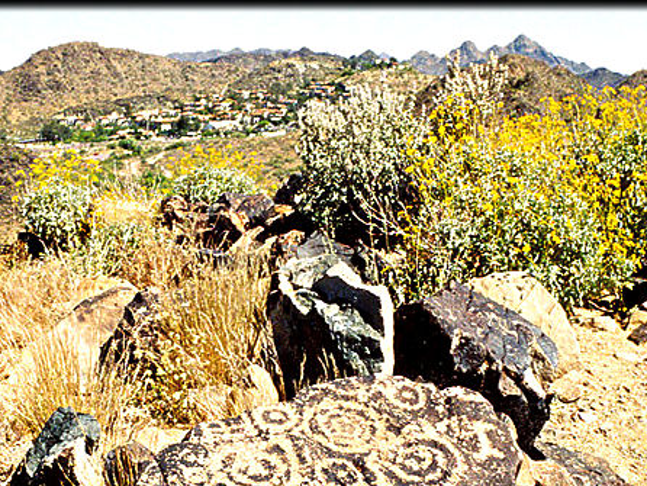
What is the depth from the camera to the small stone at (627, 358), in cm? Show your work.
Edge pixels: (612, 357), (641, 358)
True size parallel to the image plane ≈ 22.6 cm
Apparent size = √((641 − 612)² + (358 − 357)²) = 29 px
Focal length ≈ 560 px
Depth = focal length × true size ÷ apparent size = 560 × 22.6 ÷ 29 = 436.4 cm
